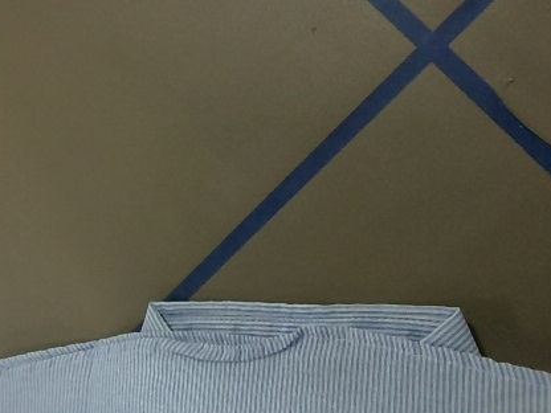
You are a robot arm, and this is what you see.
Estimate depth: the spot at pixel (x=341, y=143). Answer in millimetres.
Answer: approximately 305 millimetres
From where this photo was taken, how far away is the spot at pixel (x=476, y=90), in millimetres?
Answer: approximately 282 millimetres
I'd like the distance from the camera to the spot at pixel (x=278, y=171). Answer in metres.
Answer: approximately 0.316 metres
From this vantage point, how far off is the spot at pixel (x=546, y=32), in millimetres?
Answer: approximately 272 millimetres
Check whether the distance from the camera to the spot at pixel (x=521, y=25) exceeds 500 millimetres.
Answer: no
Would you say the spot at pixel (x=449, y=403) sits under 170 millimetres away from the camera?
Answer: no
